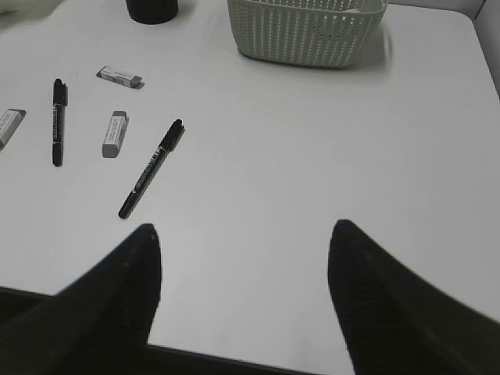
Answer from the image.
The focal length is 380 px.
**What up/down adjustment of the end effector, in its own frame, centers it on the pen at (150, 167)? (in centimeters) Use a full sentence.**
The gripper's vertical error to the pen at (150, 167), expressed in its own frame, is 8.8 cm down.

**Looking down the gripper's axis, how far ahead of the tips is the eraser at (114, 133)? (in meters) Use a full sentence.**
The approach depth from the fingertips to the eraser at (114, 133) is about 0.310 m.

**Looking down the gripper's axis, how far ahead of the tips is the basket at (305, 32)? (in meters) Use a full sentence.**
The approach depth from the fingertips to the basket at (305, 32) is about 0.405 m.

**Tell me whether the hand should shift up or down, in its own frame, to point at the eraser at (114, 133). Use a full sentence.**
For pointing at the eraser at (114, 133), the required vertical shift in the end effector's frame is down.

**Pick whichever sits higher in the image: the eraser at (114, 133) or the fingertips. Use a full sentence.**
In the image, the eraser at (114, 133) appears higher than the fingertips.

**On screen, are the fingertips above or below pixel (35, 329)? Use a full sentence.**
In the photo, the fingertips are above pixel (35, 329).

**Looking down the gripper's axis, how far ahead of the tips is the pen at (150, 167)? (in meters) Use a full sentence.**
The approach depth from the fingertips to the pen at (150, 167) is about 0.271 m.

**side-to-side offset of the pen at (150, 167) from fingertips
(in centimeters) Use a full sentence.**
The side offset from the fingertips to the pen at (150, 167) works out to 9.7 cm left.

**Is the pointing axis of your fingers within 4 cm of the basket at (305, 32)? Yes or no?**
no

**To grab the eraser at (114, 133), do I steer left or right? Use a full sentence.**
To reach the eraser at (114, 133), the hand has to go left.

